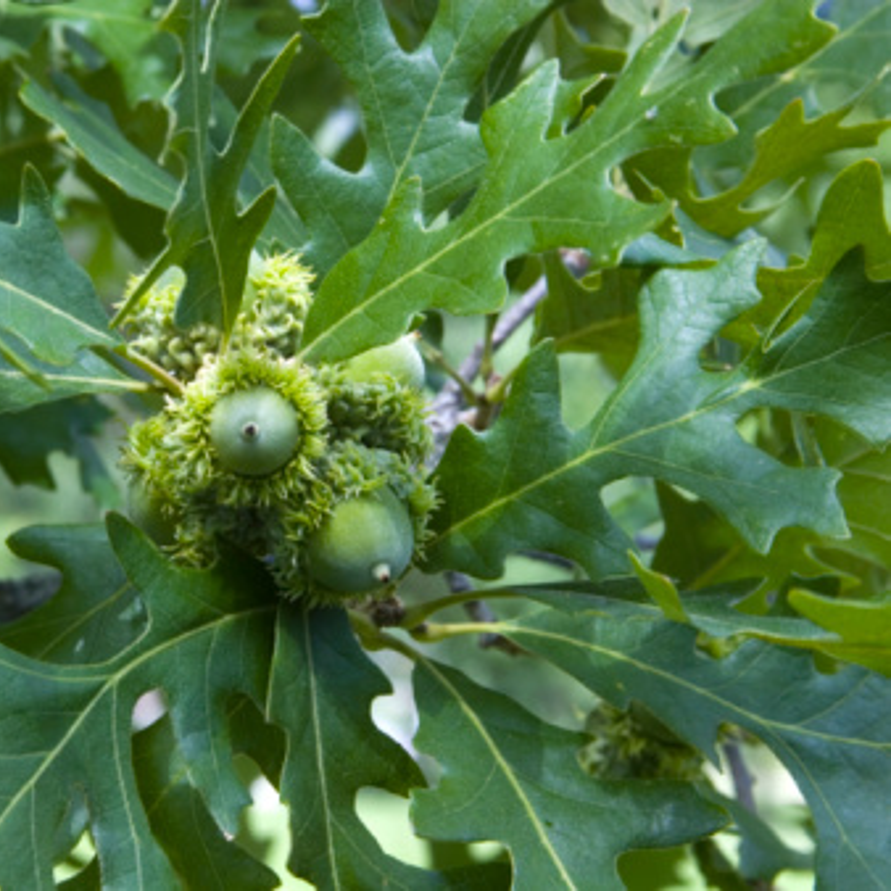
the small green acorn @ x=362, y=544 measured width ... 0.9 inches.
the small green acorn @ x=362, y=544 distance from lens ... 15.4 inches.
